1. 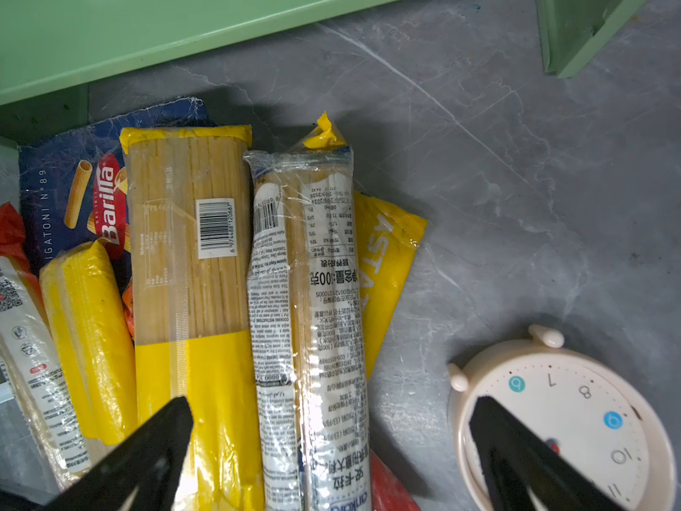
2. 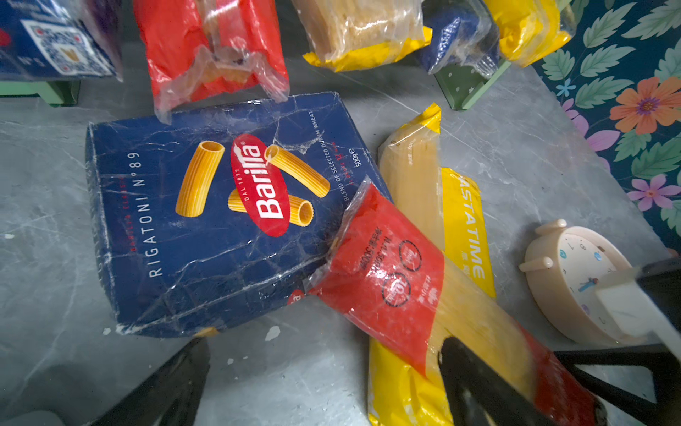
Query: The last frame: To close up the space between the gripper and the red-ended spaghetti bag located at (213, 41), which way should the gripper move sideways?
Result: Left
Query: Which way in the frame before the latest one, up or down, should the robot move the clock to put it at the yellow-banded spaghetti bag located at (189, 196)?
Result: Up
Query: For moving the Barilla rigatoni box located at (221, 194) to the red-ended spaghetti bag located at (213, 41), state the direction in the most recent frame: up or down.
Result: Up
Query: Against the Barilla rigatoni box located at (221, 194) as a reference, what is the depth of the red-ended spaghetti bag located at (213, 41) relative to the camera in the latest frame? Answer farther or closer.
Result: Closer
